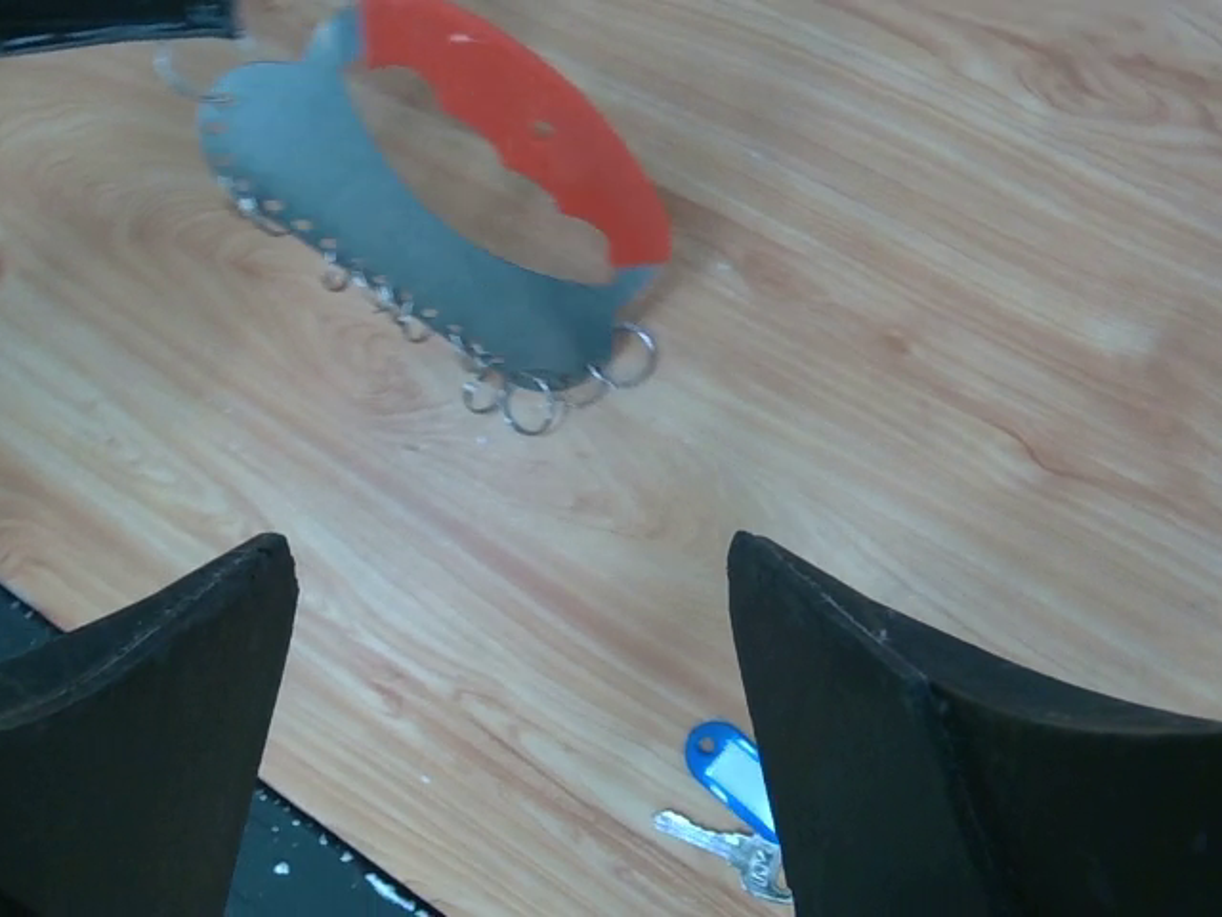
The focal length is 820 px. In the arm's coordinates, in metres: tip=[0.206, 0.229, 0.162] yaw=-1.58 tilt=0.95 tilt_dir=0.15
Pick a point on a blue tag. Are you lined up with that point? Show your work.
Blue tag: at (724, 763)
Spot straight below the gripper: (589, 526)
Offset right in the image ~ 0.046 m
Offset up in the image ~ -0.081 m
Image right, in the arm's axes = (cos(yaw), sin(yaw)) = (cos(-1.58), sin(-1.58)) = (-0.009, -1.000)
Image up, in the arm's axes = (-sin(yaw), cos(yaw)) = (1.000, -0.009)
Move = offset right * image right + offset up * image up = 0.046 * (-0.009, -1.000) + (-0.081) * (1.000, -0.009) = (-0.081, -0.045) m
New position = tip + move = (0.206, 0.229) + (-0.081, -0.045) = (0.125, 0.184) m
Distance to move = sqrt((-0.081)**2 + (-0.045)**2) = 0.093 m
Lined up (within 0.02 m)? 0.093 >= 0.02, so no
